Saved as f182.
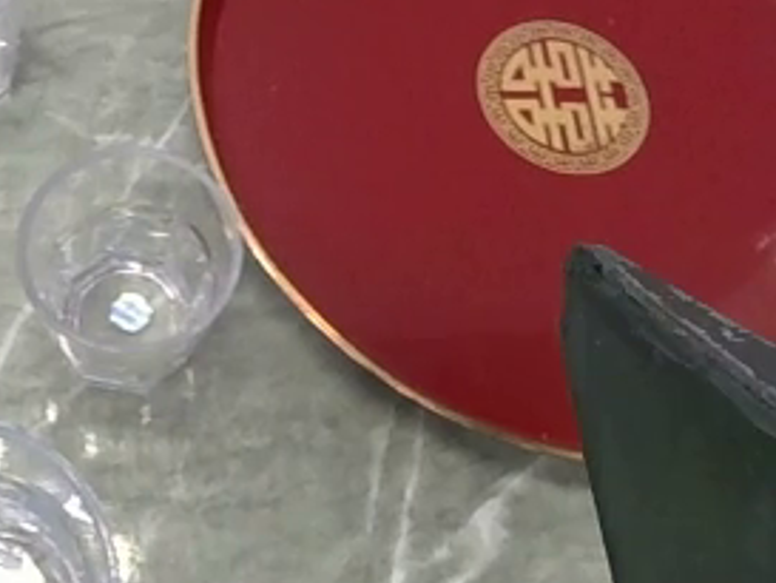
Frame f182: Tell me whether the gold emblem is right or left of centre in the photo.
right
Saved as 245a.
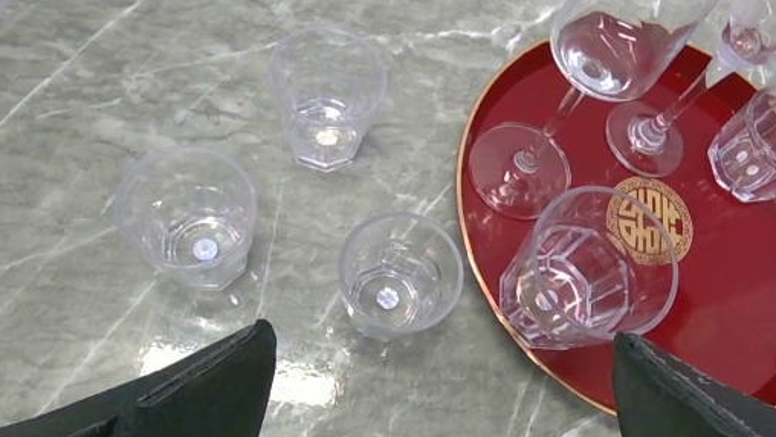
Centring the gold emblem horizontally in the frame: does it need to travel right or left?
left
